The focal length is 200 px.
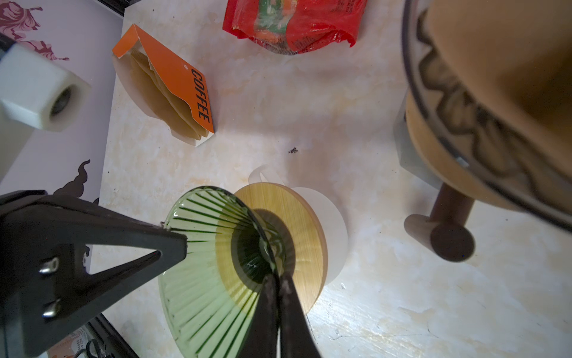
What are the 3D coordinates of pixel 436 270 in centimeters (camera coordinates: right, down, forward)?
(14.2, 8.4, 17.9)

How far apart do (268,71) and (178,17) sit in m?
0.262

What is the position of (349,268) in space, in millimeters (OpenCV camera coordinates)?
(77, 100, 215)

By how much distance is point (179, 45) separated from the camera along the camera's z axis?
1.270 ft

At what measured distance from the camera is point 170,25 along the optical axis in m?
0.407

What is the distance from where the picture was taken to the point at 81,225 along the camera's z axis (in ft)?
0.341

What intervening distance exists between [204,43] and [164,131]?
172 millimetres

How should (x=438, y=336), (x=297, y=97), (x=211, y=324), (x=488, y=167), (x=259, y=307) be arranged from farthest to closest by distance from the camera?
(x=297, y=97)
(x=438, y=336)
(x=211, y=324)
(x=259, y=307)
(x=488, y=167)

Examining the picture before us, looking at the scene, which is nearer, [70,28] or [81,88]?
[81,88]

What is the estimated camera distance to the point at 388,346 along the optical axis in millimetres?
193

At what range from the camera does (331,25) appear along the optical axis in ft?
0.657

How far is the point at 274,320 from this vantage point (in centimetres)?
6.7

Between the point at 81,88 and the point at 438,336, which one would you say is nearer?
the point at 81,88

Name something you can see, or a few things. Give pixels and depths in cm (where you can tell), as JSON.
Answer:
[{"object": "open orange box marked COFFEE", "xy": [185, 83], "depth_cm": 29.4}, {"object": "frosted white carafe", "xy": [334, 223]}, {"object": "dripper", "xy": [201, 263], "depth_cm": 14.9}]

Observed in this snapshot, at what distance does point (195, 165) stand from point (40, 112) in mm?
249

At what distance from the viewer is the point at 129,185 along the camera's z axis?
1.464ft

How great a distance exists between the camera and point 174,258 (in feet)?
0.438
